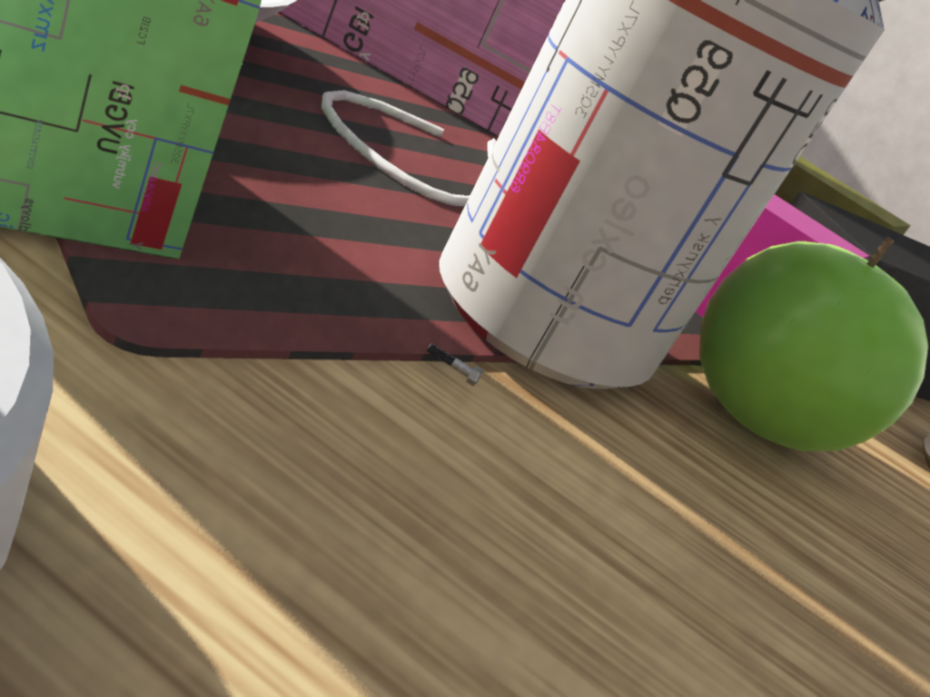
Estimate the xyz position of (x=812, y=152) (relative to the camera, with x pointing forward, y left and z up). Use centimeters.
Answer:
(332.0, -130.1, 73.6)

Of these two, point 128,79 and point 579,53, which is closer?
point 128,79

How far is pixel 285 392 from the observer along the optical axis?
0.21 meters

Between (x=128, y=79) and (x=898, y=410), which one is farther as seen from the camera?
(x=898, y=410)

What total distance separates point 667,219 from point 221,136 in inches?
6.34

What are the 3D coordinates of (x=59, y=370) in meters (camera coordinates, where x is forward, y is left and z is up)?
(0.183, 0.084, -0.005)

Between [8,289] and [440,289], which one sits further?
[440,289]

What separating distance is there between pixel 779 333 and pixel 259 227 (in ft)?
0.53

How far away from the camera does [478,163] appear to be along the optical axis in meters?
0.41

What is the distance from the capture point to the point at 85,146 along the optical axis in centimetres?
20.4

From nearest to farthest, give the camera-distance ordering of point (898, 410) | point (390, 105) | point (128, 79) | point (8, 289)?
point (8, 289) < point (128, 79) < point (898, 410) < point (390, 105)

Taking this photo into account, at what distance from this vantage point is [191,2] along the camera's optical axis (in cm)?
19.3

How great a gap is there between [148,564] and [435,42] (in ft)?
1.17

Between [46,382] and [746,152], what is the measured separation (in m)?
0.17

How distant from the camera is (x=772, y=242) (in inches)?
13.72

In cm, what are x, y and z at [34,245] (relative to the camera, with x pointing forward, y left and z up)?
(21.4, 10.4, 2.5)

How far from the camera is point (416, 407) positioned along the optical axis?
0.749 feet

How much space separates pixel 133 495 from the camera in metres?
0.17

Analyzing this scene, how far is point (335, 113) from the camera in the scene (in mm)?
365

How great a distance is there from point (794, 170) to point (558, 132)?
0.882 ft

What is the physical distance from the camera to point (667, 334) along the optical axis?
0.867ft

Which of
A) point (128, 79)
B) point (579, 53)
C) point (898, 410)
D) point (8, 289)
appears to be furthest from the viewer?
point (898, 410)

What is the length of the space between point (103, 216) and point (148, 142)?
0.073 feet
